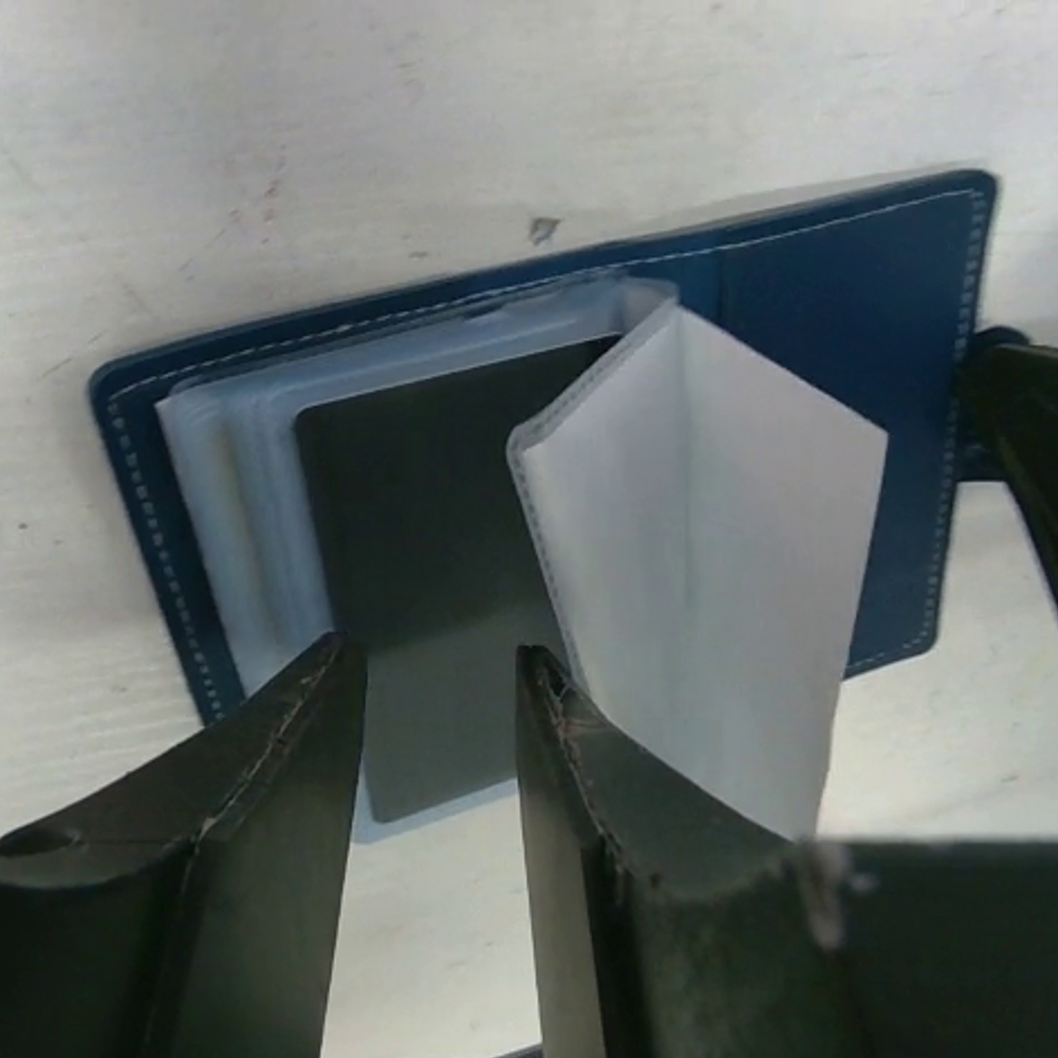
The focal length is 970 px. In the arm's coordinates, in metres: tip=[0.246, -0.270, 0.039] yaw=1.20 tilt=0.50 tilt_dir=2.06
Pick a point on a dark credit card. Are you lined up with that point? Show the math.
Dark credit card: at (420, 539)
Where the gripper would land: (391, 580)
Error right in the image ≈ 0.005 m
Error up in the image ≈ 0.007 m
Image right, in the arm's axes = (cos(yaw), sin(yaw)) = (cos(1.20), sin(1.20)) = (0.362, 0.932)
Image up, in the arm's axes = (-sin(yaw), cos(yaw)) = (-0.932, 0.362)
Move = error right × image right + error up × image up = 0.005 × (0.362, 0.932) + 0.007 × (-0.932, 0.362) = (-0.005, 0.007) m
Target = tip + move = (0.246, -0.270) + (-0.005, 0.007) = (0.241, -0.263) m
Length of the move = √((-0.005)² + 0.007²) = 0.009 m
Lined up (within 0.02 m)? 0.009 < 0.02, so yes
